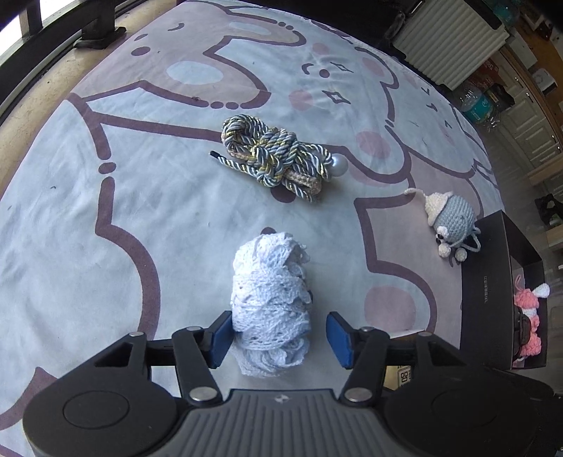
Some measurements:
How far from the camera would you say the pearl located at (338, 165) is?
Options: 15.6 inches | 7.4 inches
7.4 inches

How far does the black box located at (489, 288) lie from the point of view of this shot?
Options: 2.2 inches | 1.1 inches | 4.2 inches | 8.2 inches
8.2 inches

What is the depth value of the bear-print cloth located at (106, 225)?
Options: 9.2 inches | 5.9 inches
5.9 inches

how far away is the spot at pixel (429, 128) from the camera in this shot
Options: 3.4 inches | 6.7 inches | 13.2 inches
13.2 inches

How far does the black box located at (489, 288) sit from the bear-print cloth located at (106, 225)?
Options: 49.7 inches | 26.1 inches | 13.7 inches
13.7 inches

Tell me how far it is between the spot at pixel (140, 155) and the pearl located at (338, 165).
Options: 2.8 inches | 6.1 inches
6.1 inches

